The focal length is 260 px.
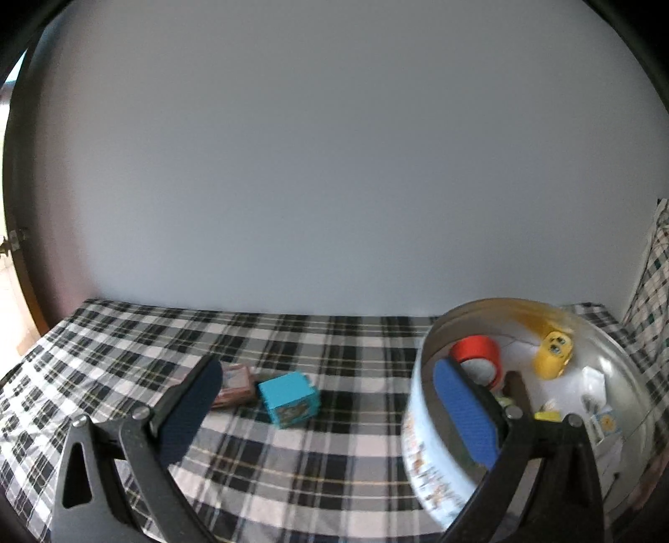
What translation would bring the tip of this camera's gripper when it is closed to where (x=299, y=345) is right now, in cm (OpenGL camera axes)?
(-3.2, -3.9, -16.5)

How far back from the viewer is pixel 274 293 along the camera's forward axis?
344 millimetres

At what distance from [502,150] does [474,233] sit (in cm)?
11.7

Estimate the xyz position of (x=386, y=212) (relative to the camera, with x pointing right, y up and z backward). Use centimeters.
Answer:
(6.9, 8.2, -28.1)

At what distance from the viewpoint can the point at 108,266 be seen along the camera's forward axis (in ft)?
1.19

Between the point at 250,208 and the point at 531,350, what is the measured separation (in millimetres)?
390

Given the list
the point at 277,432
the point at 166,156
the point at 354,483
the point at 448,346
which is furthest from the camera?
the point at 166,156

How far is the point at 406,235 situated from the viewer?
0.29 meters

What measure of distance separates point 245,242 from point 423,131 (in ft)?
0.84

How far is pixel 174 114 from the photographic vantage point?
241mm

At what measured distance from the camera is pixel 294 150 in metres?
0.26

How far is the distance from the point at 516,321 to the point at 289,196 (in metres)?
0.30

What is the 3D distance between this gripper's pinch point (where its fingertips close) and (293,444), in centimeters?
11.0

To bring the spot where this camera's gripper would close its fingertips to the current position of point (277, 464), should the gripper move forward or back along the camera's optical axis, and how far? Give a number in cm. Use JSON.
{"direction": "forward", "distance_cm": 2.7}

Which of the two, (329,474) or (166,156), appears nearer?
(329,474)

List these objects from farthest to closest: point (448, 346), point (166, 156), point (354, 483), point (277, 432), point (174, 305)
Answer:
point (174, 305)
point (166, 156)
point (448, 346)
point (277, 432)
point (354, 483)

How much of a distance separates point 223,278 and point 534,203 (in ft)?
1.47

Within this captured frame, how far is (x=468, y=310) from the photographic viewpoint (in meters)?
0.23

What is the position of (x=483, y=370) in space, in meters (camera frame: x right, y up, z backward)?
(0.137, -0.076, -0.184)

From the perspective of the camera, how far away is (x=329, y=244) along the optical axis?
30.6 centimetres

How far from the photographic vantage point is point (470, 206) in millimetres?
265

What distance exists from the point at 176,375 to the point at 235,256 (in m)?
0.17

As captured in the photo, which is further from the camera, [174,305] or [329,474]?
[174,305]

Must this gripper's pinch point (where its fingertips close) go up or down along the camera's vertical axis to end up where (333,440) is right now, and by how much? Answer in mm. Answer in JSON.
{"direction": "down", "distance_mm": 93}

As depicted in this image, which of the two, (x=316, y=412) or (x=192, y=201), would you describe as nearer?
(x=316, y=412)

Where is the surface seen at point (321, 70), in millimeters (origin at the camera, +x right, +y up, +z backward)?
(-6, 237, -212)

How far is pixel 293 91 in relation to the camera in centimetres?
22.7
